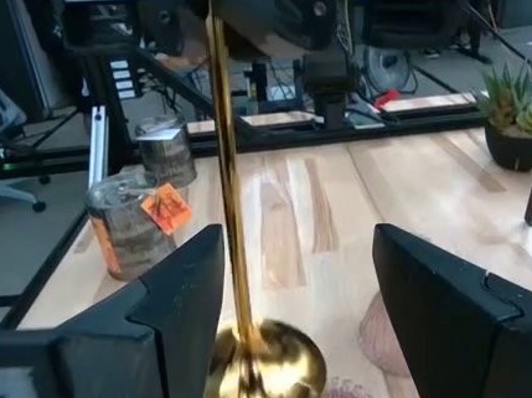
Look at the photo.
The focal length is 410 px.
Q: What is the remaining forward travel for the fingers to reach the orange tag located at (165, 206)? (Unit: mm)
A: 272 mm.
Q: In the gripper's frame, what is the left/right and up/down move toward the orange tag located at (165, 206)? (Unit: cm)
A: 11.5 cm left, 11.4 cm down.
